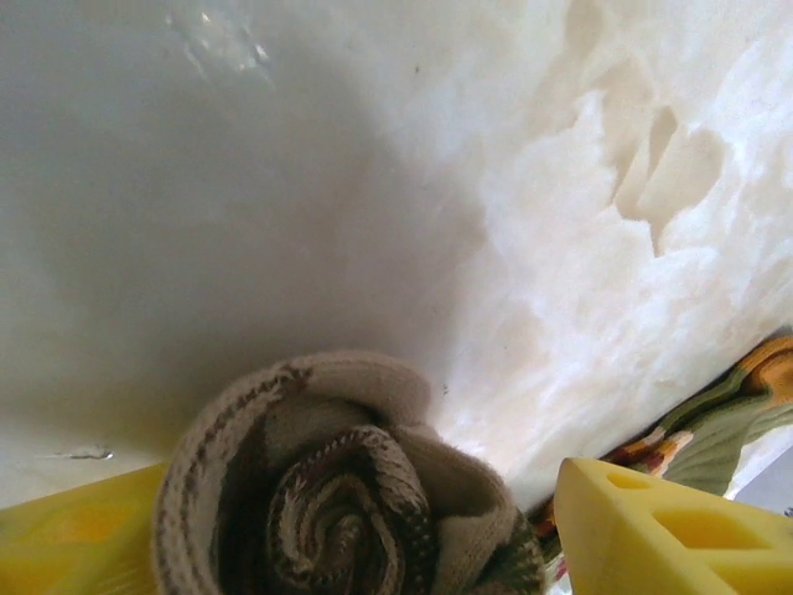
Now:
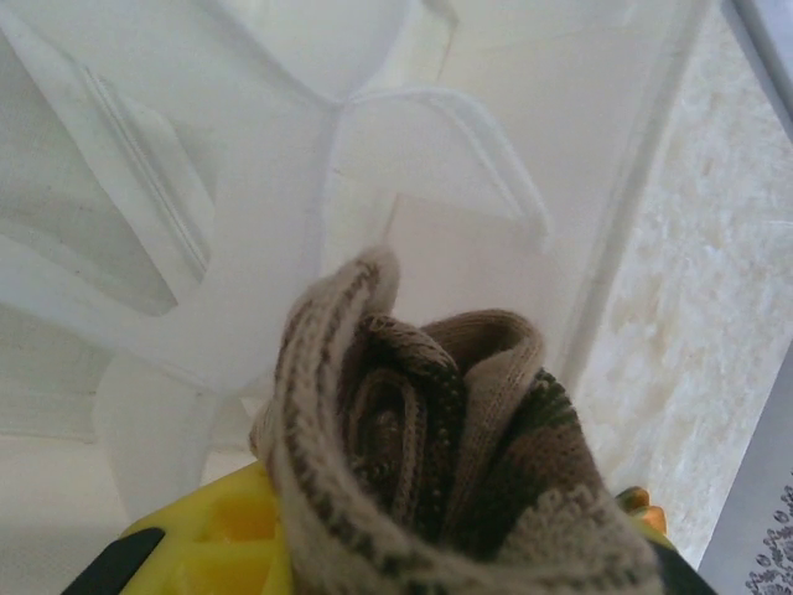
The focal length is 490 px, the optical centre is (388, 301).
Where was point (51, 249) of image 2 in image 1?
out of view
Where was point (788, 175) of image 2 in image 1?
out of view
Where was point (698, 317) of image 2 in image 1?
out of view
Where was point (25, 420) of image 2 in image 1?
out of view
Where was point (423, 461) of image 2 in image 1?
on the gripper
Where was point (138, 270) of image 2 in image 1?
out of view
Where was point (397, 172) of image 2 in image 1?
out of view
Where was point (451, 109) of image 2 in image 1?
out of view
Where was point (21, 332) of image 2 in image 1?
out of view
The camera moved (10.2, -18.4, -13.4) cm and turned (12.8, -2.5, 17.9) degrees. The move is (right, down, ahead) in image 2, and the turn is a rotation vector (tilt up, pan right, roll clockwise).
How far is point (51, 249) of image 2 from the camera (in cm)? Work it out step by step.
Match in image 1: out of view, so can't triangulate
Estimated depth: about 14.9 cm
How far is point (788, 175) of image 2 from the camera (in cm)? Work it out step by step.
Match in image 1: out of view, so can't triangulate
Estimated depth: about 46.2 cm
